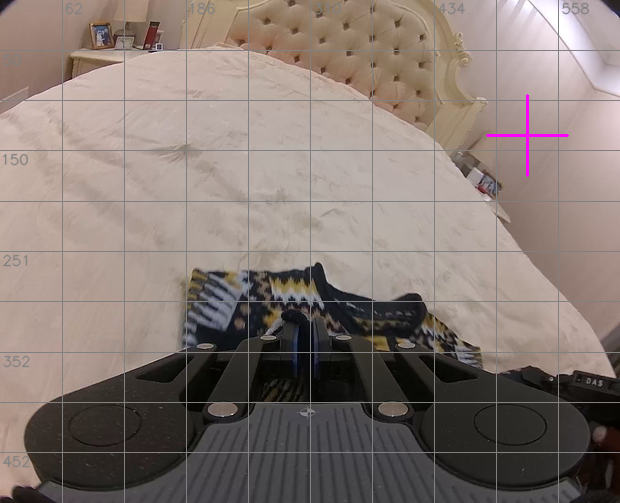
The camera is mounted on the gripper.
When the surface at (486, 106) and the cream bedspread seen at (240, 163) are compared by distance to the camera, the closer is the cream bedspread seen at (240, 163).
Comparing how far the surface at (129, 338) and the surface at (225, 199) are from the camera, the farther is the surface at (225, 199).
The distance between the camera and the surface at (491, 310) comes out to 19 inches.
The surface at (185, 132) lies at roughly 19 inches from the camera.
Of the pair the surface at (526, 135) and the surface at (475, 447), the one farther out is the surface at (526, 135).
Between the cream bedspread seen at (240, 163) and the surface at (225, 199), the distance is 5 inches.
